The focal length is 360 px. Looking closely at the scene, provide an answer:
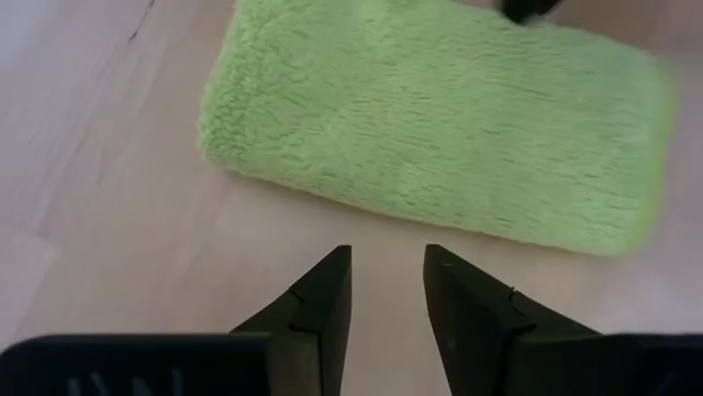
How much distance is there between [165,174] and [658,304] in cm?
19.7

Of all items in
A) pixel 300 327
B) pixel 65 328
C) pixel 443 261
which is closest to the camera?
pixel 300 327

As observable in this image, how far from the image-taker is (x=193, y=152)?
0.455 ft

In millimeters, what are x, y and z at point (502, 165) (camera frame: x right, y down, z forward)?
(55, -13, 132)

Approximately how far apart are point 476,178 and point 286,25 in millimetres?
91

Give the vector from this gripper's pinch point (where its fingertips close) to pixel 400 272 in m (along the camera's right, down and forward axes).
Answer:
(0.007, 0.007, 0.024)

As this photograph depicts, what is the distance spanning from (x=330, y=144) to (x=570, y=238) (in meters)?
0.095

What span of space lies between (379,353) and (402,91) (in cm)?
9.7

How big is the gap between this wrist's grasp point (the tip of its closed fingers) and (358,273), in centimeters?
2.6

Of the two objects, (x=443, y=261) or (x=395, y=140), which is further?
(x=395, y=140)

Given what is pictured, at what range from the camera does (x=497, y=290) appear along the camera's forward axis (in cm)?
7.3

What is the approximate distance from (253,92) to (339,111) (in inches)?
1.28

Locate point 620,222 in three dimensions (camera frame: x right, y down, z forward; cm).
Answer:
(10.0, 0.8, 13.2)

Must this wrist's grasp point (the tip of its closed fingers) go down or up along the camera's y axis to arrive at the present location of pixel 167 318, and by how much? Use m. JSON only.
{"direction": "down", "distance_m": 0.023}

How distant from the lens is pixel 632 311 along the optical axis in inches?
5.30

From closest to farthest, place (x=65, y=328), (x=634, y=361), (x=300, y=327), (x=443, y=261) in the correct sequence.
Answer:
(x=634, y=361), (x=300, y=327), (x=443, y=261), (x=65, y=328)

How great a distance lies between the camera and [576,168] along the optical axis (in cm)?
13.3

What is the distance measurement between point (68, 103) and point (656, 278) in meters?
0.242

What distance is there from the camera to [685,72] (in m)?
0.154

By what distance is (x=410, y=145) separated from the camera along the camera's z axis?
0.433ft

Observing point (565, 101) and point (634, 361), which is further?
point (565, 101)

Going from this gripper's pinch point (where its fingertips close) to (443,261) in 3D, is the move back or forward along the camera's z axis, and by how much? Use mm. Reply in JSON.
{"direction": "back", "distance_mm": 20}

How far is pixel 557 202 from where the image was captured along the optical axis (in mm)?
131

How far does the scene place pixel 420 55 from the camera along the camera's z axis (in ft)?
0.450

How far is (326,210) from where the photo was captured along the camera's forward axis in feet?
0.449

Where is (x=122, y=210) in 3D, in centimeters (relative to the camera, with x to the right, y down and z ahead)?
(-8.8, 0.3, 13.4)

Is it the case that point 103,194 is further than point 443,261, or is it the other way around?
point 103,194
